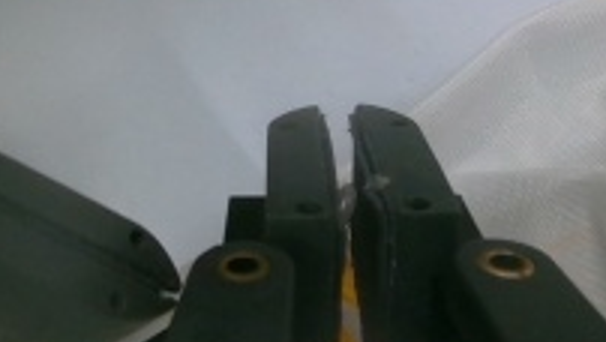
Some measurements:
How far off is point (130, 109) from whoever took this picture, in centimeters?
18.4 centimeters.
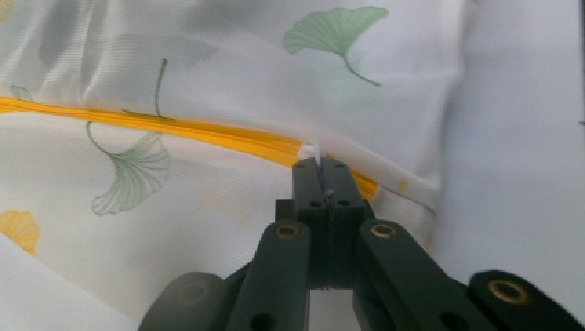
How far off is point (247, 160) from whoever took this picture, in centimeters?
16.2 centimeters.
